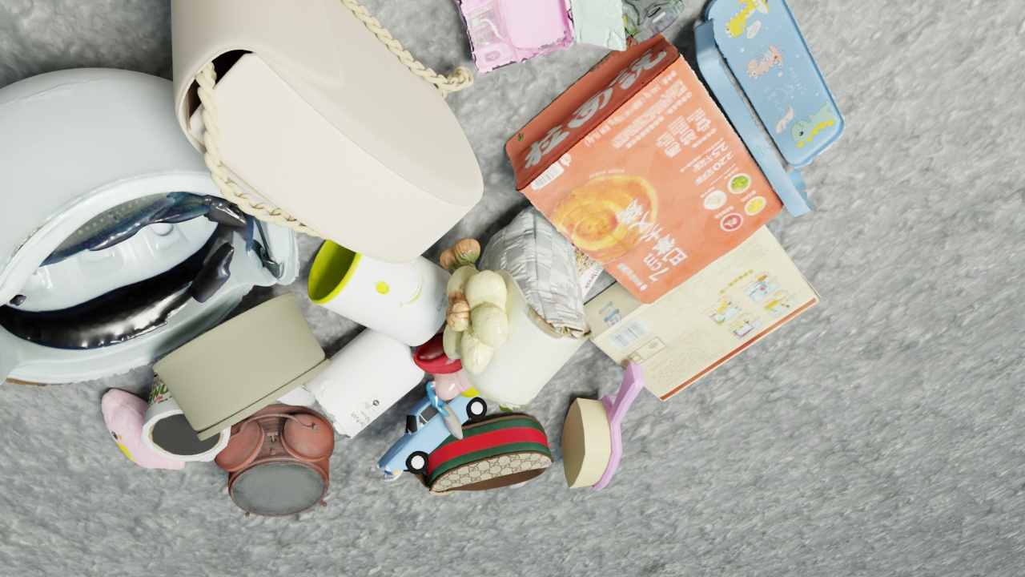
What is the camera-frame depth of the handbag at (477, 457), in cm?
89.9
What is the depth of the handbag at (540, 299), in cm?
64.6
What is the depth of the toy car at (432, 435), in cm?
78.3
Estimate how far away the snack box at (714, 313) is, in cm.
78.5
